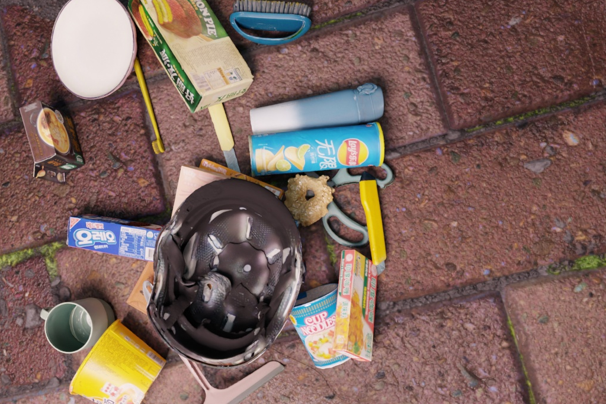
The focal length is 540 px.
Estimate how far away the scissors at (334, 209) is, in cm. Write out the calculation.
Opposite edges: (306, 174), (394, 174)
Physical span across the view ≈ 14.7 cm
Apparent span = 394 - 306 = 88 px
Distance from the camera = focal length · physical span / apparent span = 540 · 14.7 / 88 = 90.2 cm
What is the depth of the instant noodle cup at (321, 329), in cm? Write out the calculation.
Opposite edges: (311, 288), (325, 368)
Physical span across the view ≈ 12.9 cm
Apparent span = √((325 - 311)² + (368 - 288)²) = 81 px
Distance from the camera = focal length · physical span / apparent span = 540 · 12.9 / 81 = 86.0 cm
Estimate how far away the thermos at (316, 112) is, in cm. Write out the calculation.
Opposite edges: (250, 126), (383, 99)
Physical span across the view ≈ 22.7 cm
Apparent span = √((383 - 250)² + (126 - 99)²) = 136 px
Distance from the camera = focal length · physical span / apparent span = 540 · 22.7 / 136 = 90.1 cm
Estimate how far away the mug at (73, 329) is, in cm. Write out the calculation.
Opposite edges: (45, 333), (115, 315)
Physical span across the view ≈ 12.4 cm
Apparent span = √((115 - 45)² + (333 - 315)²) = 72 px
Distance from the camera = focal length · physical span / apparent span = 540 · 12.4 / 72 = 93.0 cm
